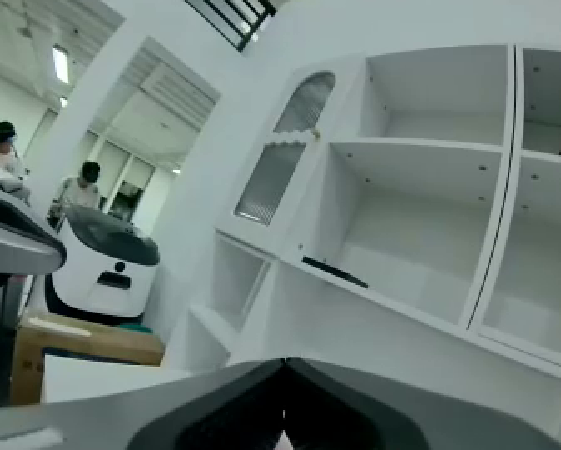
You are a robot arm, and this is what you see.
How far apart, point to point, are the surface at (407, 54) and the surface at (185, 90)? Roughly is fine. Roughly 246 cm
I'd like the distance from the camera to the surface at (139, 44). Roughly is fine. Roughly 157 cm
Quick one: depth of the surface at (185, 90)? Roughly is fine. Roughly 243 cm
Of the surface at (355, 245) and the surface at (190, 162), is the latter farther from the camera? Yep
